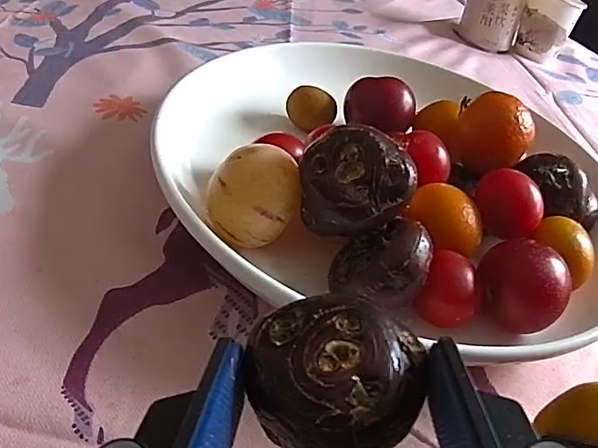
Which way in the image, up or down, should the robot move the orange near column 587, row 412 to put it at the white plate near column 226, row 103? Up
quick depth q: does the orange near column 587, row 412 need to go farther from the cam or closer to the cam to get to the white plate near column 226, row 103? Farther
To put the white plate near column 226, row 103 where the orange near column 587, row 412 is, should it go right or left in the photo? Right
